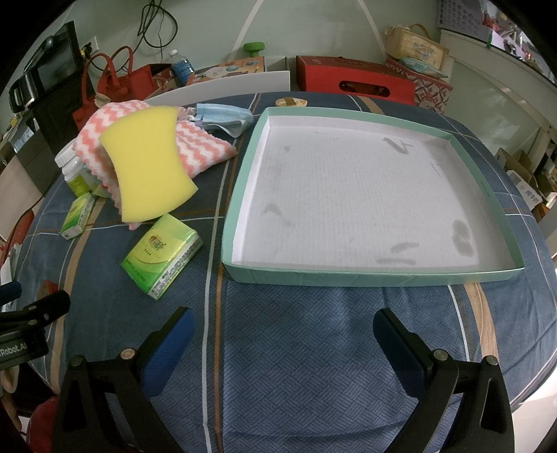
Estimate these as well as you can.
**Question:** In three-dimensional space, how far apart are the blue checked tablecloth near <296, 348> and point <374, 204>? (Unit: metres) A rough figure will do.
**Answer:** 0.15

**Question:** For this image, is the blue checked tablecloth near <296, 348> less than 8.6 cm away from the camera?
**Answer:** No

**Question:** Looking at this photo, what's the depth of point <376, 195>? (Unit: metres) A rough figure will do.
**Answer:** 0.19

